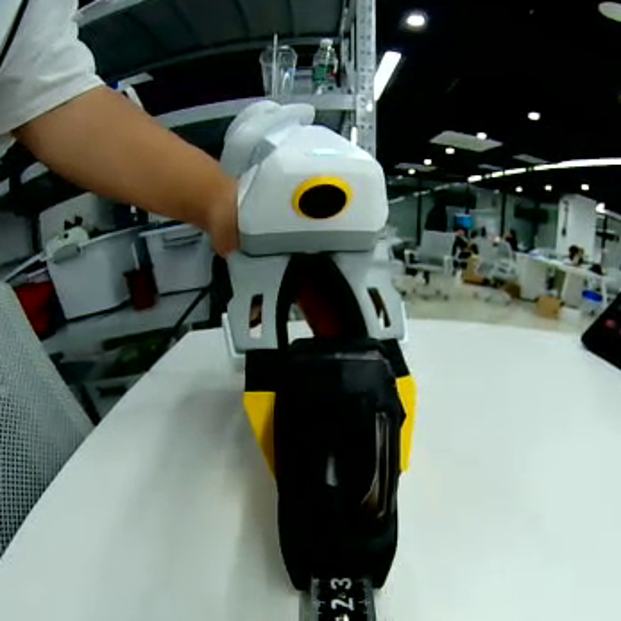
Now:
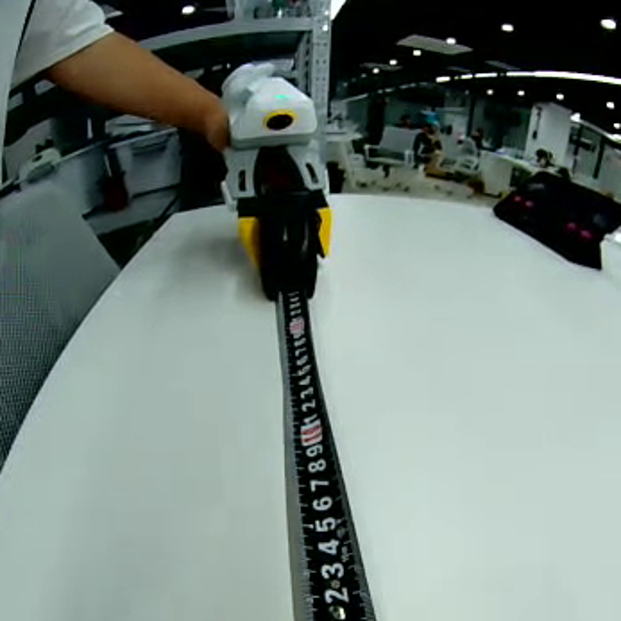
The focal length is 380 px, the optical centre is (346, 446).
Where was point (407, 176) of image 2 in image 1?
[446, 283]
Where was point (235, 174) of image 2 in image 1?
[244, 302]
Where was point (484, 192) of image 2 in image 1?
[520, 297]
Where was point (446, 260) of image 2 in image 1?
[564, 450]
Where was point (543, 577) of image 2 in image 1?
out of view
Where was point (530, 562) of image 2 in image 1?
out of view
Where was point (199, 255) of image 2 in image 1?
[193, 421]
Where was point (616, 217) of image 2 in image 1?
out of view
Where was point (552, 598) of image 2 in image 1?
out of view
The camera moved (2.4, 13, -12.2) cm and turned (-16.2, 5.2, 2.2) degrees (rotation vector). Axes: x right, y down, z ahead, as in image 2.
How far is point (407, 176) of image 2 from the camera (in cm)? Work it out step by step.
Same point in image 1: (446, 283)
Lens distortion: too large to triangulate
Depth ≈ 372.9 cm
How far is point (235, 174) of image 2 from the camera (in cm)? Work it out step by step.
Same point in image 1: (244, 302)
Lens distortion: too large to triangulate
Depth ≈ 28.5 cm
